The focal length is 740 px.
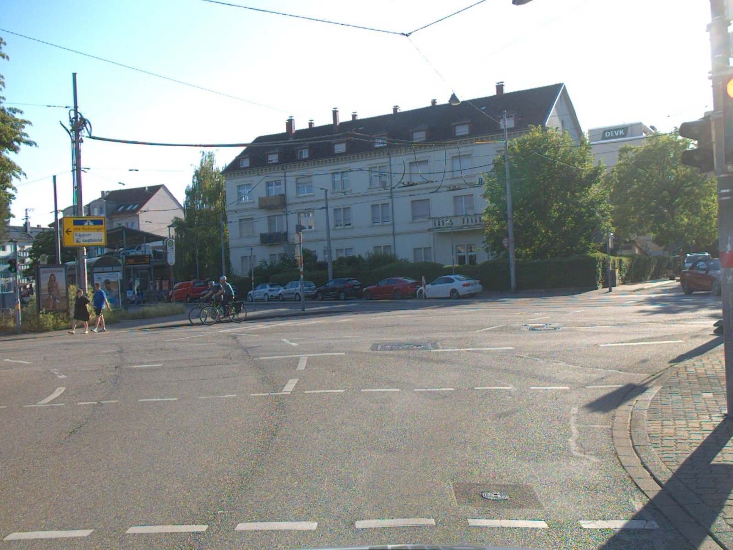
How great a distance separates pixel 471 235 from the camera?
67.8 meters

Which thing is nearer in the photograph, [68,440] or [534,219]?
[68,440]

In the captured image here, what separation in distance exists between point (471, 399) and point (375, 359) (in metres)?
3.84

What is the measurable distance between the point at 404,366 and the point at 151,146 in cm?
2355

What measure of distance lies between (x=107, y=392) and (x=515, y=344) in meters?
7.19

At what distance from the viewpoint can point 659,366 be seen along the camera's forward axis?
10.5 m

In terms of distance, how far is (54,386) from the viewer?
11.1 meters

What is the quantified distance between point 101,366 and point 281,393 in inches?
213

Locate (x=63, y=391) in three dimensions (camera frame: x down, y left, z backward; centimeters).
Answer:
(156, 428, -1060)

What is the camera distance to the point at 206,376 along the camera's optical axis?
11244 millimetres

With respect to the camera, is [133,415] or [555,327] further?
[555,327]

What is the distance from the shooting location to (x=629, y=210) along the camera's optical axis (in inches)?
3078

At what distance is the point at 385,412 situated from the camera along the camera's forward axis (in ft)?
25.9

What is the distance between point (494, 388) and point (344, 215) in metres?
66.1

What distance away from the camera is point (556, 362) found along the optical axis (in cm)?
1118

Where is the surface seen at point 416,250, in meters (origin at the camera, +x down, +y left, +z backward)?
(-2.28, -4.76, -70.85)

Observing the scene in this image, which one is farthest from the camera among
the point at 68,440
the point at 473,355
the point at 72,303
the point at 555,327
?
the point at 72,303

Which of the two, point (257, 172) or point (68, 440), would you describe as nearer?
point (68, 440)

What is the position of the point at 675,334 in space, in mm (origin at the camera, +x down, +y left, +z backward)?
(1112, -6003, -14230)

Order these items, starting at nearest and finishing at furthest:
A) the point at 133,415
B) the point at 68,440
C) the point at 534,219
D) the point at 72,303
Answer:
the point at 68,440 < the point at 133,415 < the point at 72,303 < the point at 534,219

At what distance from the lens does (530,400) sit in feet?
27.3

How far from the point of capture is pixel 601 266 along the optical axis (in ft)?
144

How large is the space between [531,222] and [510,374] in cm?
3974
